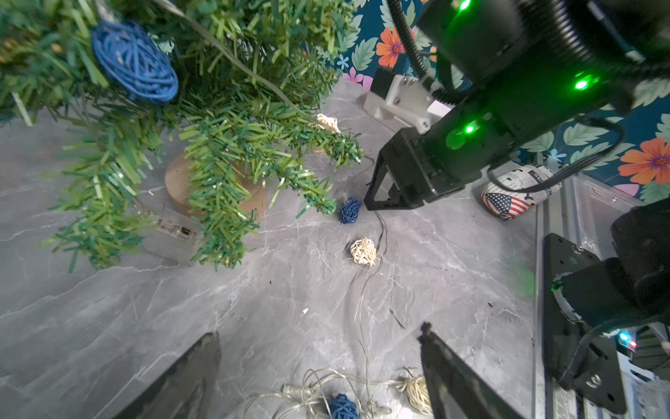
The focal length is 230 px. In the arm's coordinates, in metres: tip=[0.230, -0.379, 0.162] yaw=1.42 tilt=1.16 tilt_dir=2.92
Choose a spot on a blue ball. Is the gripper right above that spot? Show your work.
Blue ball: at (338, 403)
Going straight down, the gripper lands at: (299, 384)
Gap right in the image ≈ 0.034 m
Gap up in the image ≈ -0.013 m
Image right, in the arm's axes = (cos(yaw), sin(yaw)) = (cos(1.42), sin(1.42)) = (0.150, 0.989)
Image up, in the arm's axes = (-sin(yaw), cos(yaw)) = (-0.989, 0.150)
Move = gap right * image right + gap up * image up = 0.034 * (0.150, 0.989) + (-0.013) * (-0.989, 0.150) = (0.018, 0.032) m
New position = tip + move = (0.230, -0.379) + (0.018, 0.032) = (0.248, -0.347) m
Length of the move = sqrt(0.018^2 + 0.032^2) = 0.037 m
Lined up (within 0.02 m)? 0.037 >= 0.02, so no
